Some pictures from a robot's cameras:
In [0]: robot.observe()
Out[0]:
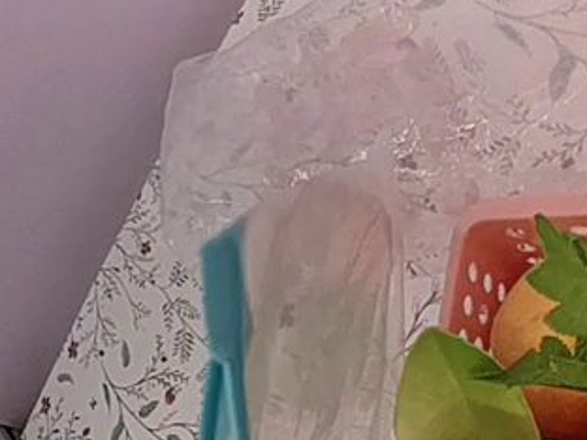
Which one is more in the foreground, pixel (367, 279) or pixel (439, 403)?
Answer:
pixel (439, 403)
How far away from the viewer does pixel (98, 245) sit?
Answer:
63.0 cm
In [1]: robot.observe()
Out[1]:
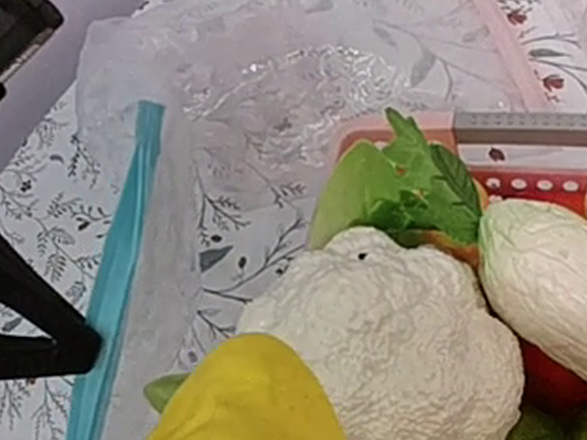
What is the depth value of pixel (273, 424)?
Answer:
10.8 cm
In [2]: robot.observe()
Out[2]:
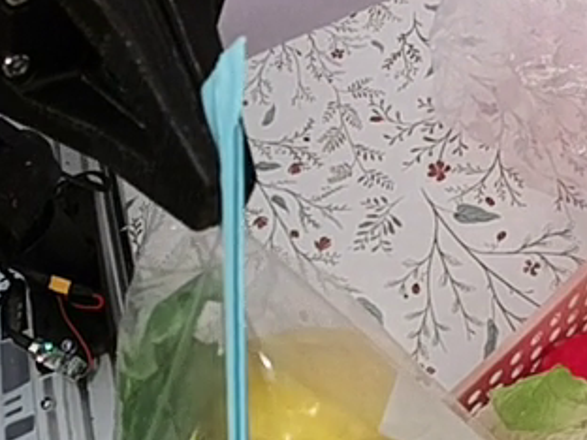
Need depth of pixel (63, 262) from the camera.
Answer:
47.0 cm
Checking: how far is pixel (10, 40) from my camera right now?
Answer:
12.8 cm
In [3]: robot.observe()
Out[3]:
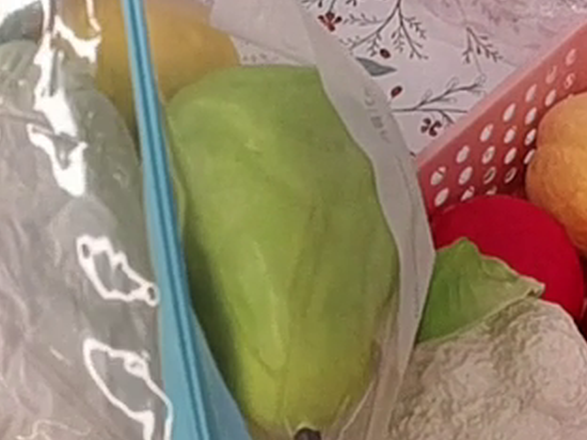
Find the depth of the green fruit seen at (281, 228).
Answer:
9.8 cm
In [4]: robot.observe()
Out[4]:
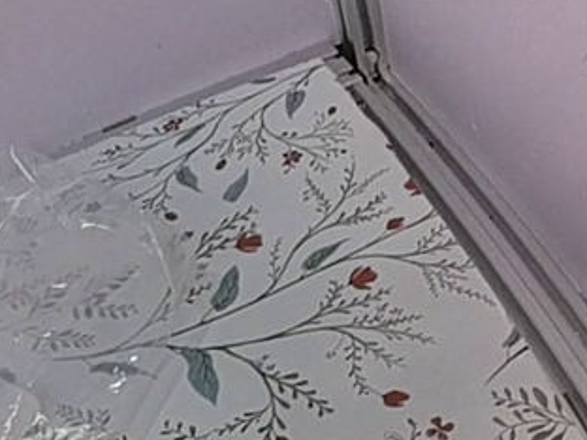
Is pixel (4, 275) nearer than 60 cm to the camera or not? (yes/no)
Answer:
yes
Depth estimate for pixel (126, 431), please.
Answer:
30.4 cm
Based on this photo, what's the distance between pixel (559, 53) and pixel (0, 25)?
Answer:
38.2 cm
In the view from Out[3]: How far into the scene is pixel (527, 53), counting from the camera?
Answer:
36.0 cm
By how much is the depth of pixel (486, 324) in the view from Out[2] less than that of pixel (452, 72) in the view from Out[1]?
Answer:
5.9 cm
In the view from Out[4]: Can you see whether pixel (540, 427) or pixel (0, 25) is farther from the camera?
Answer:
pixel (0, 25)
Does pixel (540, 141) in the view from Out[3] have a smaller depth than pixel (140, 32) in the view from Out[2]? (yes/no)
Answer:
no
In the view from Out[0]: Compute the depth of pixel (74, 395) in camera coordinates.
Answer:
53.7 cm
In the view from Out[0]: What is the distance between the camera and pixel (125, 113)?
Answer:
61.4 cm
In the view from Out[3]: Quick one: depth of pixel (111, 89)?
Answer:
9.6 cm
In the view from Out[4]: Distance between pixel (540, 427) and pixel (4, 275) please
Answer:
34.3 cm
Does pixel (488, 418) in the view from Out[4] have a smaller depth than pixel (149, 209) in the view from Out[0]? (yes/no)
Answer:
yes
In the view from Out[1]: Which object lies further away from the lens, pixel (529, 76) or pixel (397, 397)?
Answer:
pixel (529, 76)
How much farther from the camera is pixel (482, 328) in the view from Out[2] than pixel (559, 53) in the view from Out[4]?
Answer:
11.4 cm
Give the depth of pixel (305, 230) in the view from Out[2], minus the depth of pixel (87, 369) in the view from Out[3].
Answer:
38.9 cm
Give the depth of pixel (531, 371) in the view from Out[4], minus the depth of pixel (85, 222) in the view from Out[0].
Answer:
-32.8 cm
